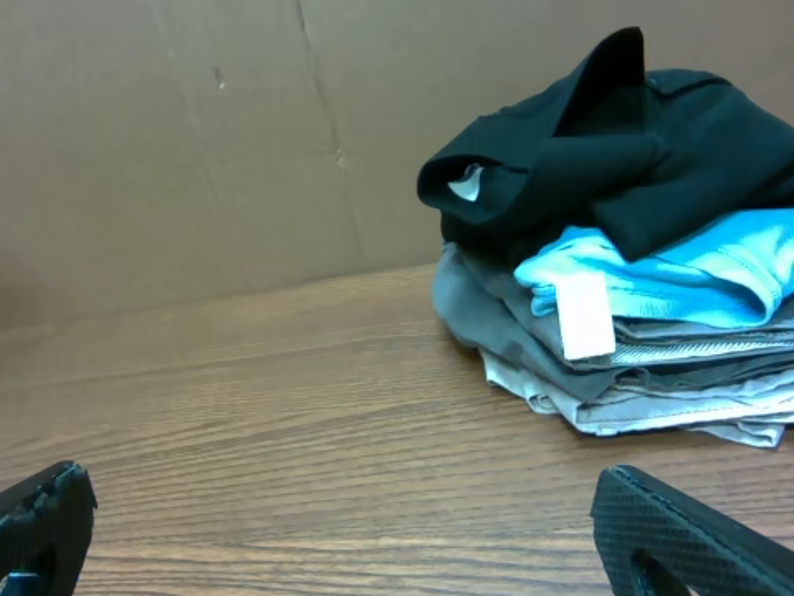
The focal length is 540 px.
1. So is the clothes located at (679, 158) left of the fingers, or right of them? Use a full sentence.
To line up with the clothes located at (679, 158), the gripper must shift right.
2. Give me the range from the camera to the clothes located at (679, 158). Use a full sentence.
Looking through the camera, the clothes located at (679, 158) is about 310 mm away.
